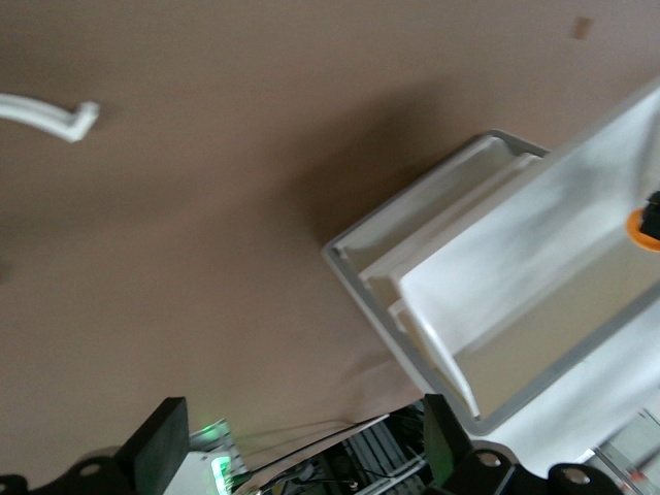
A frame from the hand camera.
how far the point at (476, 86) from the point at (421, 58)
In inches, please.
roughly 3.8 in
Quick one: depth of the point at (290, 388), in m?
Somewhere near 0.639 m.
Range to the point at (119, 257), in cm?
About 38.9 cm from the camera.
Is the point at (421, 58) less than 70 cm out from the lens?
Yep.
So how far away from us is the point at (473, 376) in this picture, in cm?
Looks like 34.6 cm.
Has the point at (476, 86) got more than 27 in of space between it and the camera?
Nope.
